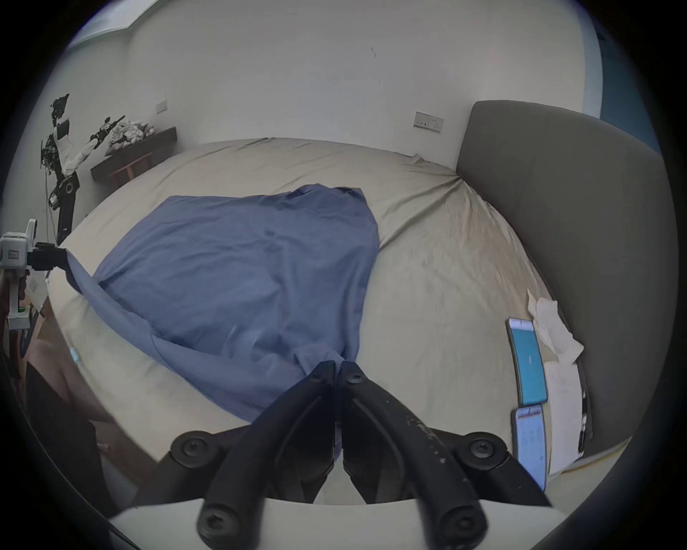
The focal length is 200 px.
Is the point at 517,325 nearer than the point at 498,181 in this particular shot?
Yes

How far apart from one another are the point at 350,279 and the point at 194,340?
0.806 ft

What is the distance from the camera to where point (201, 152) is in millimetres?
937

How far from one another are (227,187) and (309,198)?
0.317 m

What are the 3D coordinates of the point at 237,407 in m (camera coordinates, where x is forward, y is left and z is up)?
(0.166, 0.112, -0.139)

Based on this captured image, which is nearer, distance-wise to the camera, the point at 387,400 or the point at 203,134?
the point at 387,400

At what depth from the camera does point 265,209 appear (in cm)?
45.6

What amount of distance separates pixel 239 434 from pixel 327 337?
195mm

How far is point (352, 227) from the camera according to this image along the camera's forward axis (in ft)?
1.368

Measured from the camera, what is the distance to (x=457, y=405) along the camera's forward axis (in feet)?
0.647

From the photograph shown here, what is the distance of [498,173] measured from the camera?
61.7 cm

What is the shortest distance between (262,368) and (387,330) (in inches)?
6.56

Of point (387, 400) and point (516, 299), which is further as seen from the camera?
point (516, 299)

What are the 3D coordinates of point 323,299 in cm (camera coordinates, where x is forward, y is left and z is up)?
(28.6, 2.8, -3.4)

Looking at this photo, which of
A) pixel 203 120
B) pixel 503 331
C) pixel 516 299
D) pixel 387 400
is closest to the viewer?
pixel 387 400

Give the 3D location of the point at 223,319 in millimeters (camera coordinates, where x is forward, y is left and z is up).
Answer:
(244, 165, -60)

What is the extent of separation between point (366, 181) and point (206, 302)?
0.591 meters

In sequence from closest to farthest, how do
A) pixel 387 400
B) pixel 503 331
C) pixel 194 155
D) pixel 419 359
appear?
pixel 387 400 < pixel 419 359 < pixel 503 331 < pixel 194 155

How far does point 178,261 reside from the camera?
31.0cm

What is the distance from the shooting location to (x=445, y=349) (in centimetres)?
25.3

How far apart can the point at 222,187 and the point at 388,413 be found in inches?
28.26

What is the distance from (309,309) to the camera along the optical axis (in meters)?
0.271

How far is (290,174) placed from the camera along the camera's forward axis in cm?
63.6
